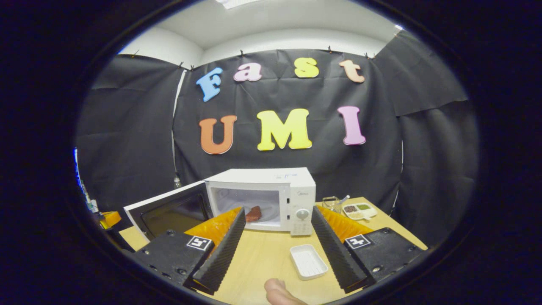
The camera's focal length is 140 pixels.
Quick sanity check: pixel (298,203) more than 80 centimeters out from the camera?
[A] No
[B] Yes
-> A
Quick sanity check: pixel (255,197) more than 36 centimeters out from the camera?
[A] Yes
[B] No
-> A
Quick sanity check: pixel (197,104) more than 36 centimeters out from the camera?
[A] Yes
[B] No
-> A
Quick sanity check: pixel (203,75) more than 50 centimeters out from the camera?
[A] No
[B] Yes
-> B
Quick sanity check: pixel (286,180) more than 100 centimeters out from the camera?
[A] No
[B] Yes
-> A
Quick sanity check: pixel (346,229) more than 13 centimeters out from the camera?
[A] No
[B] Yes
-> A
